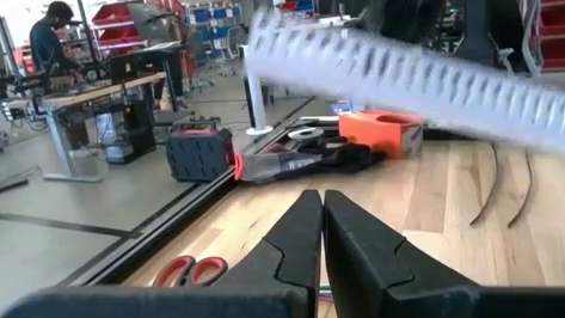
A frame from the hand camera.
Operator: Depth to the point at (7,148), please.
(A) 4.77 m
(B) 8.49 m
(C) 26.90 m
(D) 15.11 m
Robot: (A)
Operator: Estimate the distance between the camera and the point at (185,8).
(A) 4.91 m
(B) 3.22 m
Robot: (A)
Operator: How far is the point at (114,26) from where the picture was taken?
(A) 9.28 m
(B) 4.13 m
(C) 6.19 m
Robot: (B)
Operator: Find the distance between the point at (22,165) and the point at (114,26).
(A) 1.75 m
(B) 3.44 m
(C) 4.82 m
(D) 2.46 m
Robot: (A)
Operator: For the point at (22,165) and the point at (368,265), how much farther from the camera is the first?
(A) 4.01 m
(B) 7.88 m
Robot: (A)
